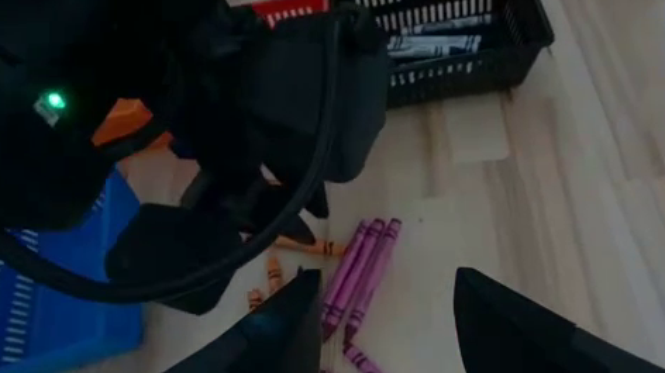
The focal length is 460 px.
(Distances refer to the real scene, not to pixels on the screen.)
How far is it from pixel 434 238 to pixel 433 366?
0.085 meters

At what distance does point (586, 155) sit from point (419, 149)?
0.118 m

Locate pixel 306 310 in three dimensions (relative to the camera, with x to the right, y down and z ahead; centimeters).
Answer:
(-0.5, 2.2, 8.2)

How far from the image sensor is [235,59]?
0.195 m

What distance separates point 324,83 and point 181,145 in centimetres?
8.1

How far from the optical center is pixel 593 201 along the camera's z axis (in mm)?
296

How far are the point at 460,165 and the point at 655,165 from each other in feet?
0.422

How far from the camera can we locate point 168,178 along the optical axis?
395 mm

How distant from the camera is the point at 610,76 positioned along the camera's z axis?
345mm

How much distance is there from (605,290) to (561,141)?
11.2cm

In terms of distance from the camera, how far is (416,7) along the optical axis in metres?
0.401

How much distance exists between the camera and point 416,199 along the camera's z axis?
329 mm

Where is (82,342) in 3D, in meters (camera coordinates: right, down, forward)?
(-0.146, 0.092, 0.266)

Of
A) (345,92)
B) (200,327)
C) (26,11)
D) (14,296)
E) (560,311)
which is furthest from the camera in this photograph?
(14,296)

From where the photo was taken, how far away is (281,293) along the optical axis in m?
0.090

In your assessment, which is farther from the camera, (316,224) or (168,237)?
(316,224)

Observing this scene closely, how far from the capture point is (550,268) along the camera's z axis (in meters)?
0.280

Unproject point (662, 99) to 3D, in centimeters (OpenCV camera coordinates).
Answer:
(24.0, -6.3, 32.5)

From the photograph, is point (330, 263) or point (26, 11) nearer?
point (26, 11)

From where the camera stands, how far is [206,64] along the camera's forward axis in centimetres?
18.5

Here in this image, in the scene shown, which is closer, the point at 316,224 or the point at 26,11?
the point at 26,11

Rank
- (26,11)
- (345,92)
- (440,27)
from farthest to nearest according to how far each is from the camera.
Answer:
(440,27)
(345,92)
(26,11)

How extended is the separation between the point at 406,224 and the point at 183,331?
172 mm
